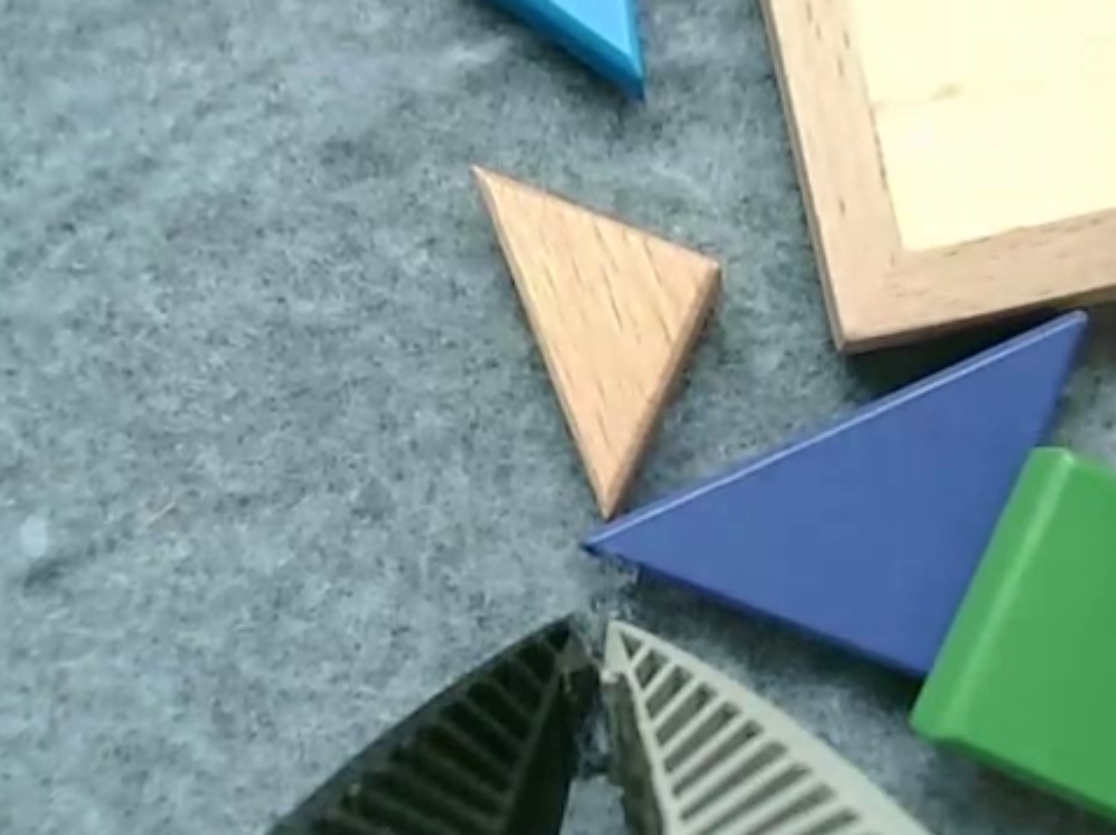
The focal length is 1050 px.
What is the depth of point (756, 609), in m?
0.127
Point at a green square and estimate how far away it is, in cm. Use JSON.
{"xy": [1103, 639], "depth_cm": 11.8}
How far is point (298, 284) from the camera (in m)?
0.144
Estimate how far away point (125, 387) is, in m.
0.145
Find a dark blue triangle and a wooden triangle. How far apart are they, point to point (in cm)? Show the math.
Dark blue triangle: pixel (880, 513), depth ≈ 12.6 cm
Wooden triangle: pixel (614, 335), depth ≈ 13.2 cm
Difference across the image ≈ 3.9 cm
Depth difference = 13.2 − 12.6 = 0.6 cm
Straight-line distance = √(difference across the image² + depth difference²) = √(3.9² + 0.6²) = 3.9 cm
